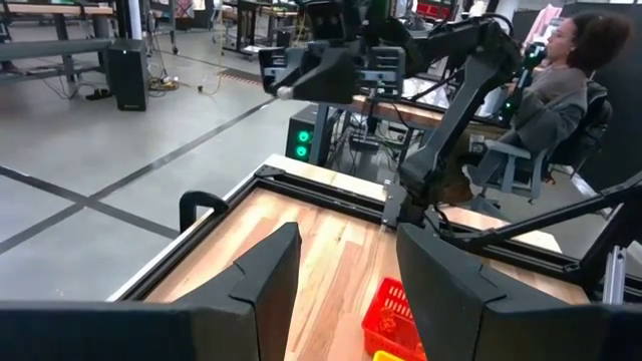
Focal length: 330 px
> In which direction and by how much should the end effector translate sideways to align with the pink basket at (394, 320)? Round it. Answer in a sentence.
I need to move sideways to line up with the pink basket at (394, 320), and the move is 10 cm right.
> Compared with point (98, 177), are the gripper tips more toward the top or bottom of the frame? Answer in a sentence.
The gripper tips are nearer the bottom of the frame than point (98, 177).
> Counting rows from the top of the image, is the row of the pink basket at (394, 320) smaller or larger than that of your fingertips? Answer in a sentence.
The row number is larger for the pink basket at (394, 320).
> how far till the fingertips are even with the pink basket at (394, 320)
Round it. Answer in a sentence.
The axial distance from the jaws to the pink basket at (394, 320) is 30 cm.
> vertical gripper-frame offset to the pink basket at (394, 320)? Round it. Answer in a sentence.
In the gripper's frame, the pink basket at (394, 320) sits relative to its pointing line, up or down, at 32 cm down.
